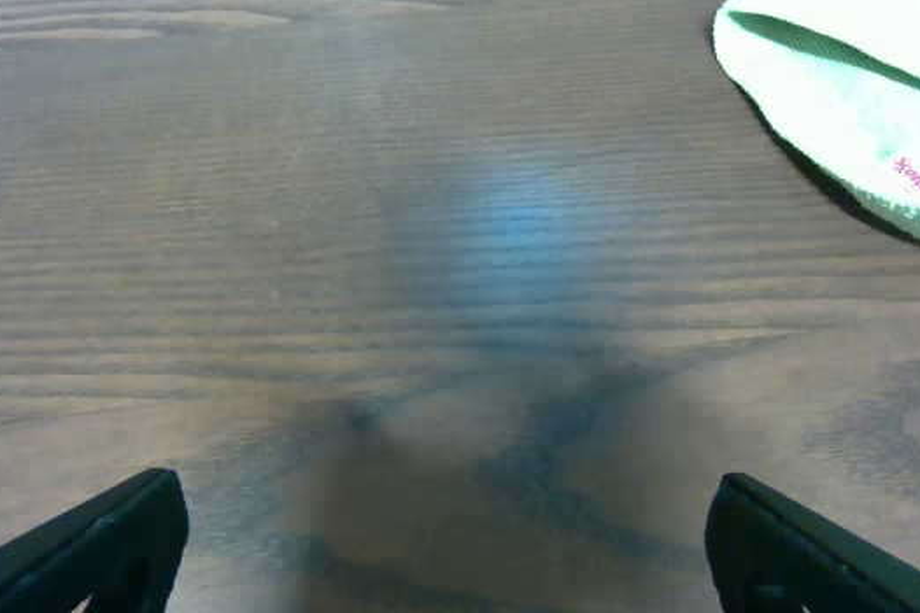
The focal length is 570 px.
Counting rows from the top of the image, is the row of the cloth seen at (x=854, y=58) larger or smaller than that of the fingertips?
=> smaller
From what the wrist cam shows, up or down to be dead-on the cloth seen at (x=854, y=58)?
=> up
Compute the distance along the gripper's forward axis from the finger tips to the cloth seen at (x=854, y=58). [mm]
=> approximately 193 millimetres
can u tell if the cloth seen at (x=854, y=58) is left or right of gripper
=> right
